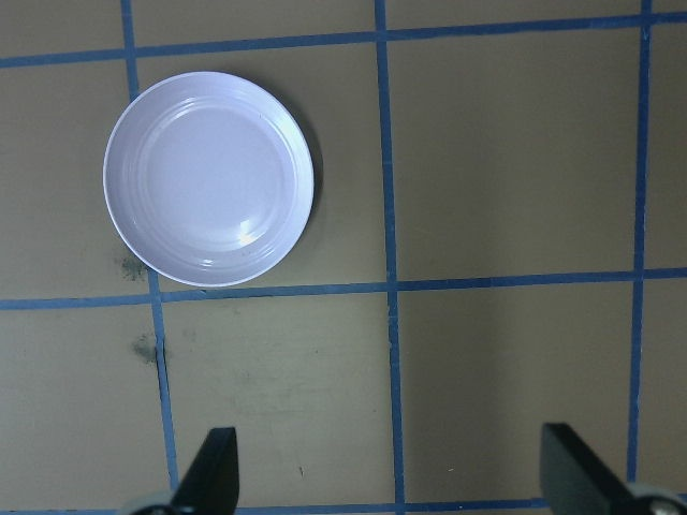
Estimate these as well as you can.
The segment joining the surface at 212,172 and the lavender plate at 209,177 has a length of 0.2 in.
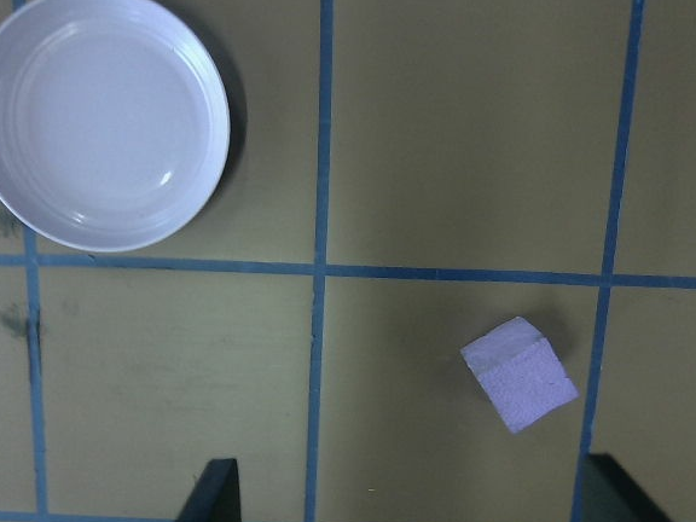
The segment joining the lavender plate at 99,115 and the surface at 306,27 has a length of 7.0 in.
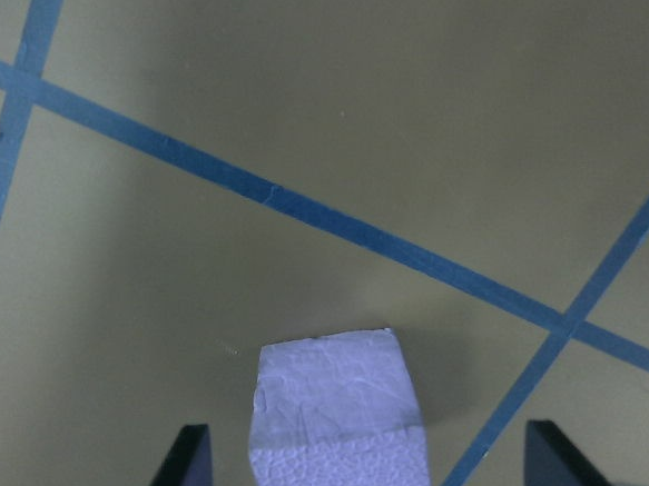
The segment joining the surface at 177,261 and the purple block at 338,426 has a length of 3.7 in.
